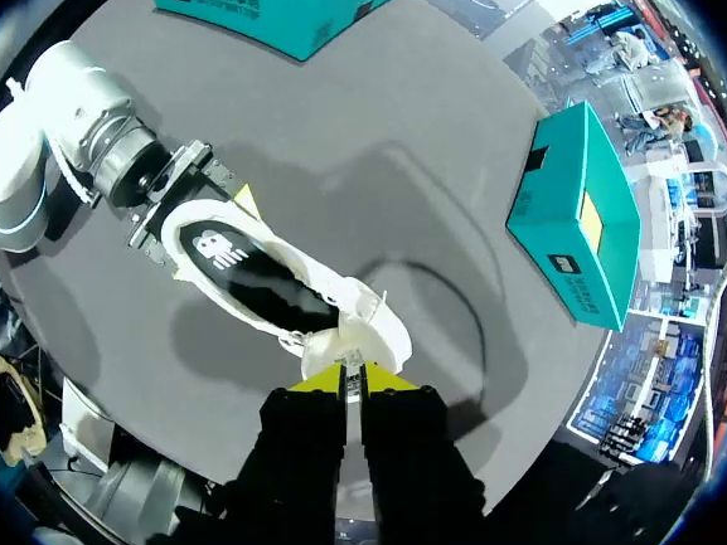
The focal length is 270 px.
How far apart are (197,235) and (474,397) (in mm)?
477

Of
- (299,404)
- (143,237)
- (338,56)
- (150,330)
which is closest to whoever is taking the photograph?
(299,404)

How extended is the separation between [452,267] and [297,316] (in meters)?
0.222

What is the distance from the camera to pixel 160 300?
255 millimetres

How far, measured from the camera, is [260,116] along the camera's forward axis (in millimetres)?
275

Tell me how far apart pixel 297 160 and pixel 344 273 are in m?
0.149

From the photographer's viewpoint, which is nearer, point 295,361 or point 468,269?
point 295,361

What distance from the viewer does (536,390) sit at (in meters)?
0.470

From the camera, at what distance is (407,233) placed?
13.49 inches

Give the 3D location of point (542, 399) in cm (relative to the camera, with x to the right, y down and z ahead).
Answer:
(43.6, 30.9, 48.6)

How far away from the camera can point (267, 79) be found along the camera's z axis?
27.1cm

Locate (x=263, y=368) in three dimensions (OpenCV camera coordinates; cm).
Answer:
(-12.2, 11.9, 30.0)

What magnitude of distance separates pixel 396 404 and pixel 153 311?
1.044ft

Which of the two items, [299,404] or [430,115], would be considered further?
[430,115]

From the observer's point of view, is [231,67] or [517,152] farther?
[517,152]

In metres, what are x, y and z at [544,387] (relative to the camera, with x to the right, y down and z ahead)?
(0.431, 0.272, 0.481)

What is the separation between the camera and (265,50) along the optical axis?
10.36 inches

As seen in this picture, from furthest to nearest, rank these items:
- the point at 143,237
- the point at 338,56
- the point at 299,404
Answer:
the point at 338,56
the point at 143,237
the point at 299,404

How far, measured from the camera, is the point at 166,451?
0.256 meters

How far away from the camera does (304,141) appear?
0.966 feet

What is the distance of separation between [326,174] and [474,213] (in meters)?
0.224

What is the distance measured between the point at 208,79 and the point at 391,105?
262mm

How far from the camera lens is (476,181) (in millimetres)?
372
